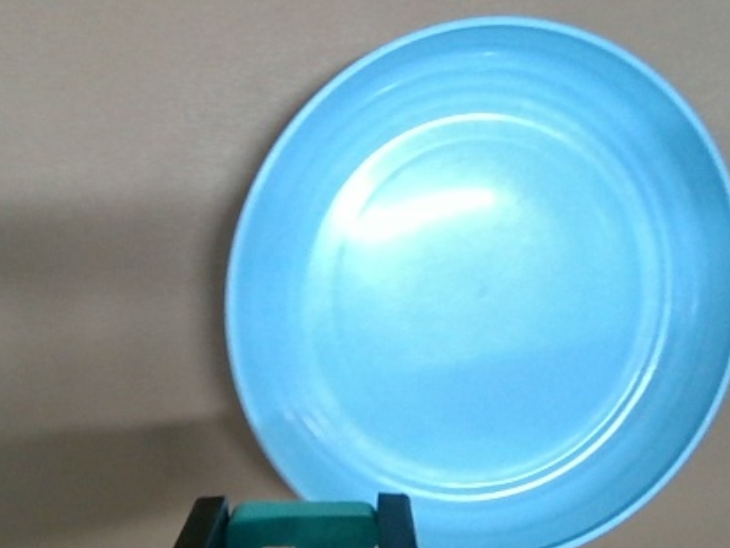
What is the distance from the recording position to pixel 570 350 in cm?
27.2

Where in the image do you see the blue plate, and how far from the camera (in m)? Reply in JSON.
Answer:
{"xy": [485, 287], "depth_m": 0.262}

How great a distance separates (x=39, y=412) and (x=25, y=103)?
0.106m

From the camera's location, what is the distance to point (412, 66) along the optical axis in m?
0.235

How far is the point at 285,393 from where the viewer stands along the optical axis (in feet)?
0.783

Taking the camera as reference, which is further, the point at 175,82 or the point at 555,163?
the point at 555,163

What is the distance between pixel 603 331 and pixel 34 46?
0.233 meters

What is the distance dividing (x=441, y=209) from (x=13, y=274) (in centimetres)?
15.2

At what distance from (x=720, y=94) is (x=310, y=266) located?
0.184 metres

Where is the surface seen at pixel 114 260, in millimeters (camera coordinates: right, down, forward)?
(-87, -5, 235)

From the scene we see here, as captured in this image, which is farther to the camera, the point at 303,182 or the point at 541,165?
the point at 541,165

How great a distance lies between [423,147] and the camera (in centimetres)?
25.1

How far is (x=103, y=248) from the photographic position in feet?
0.768

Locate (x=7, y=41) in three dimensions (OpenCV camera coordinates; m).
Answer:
(-0.118, -0.077, 0.221)

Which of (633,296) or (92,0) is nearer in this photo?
(92,0)

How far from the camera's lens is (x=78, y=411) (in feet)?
0.778

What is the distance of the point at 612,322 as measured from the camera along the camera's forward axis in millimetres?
275

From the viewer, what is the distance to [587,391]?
27.5 cm
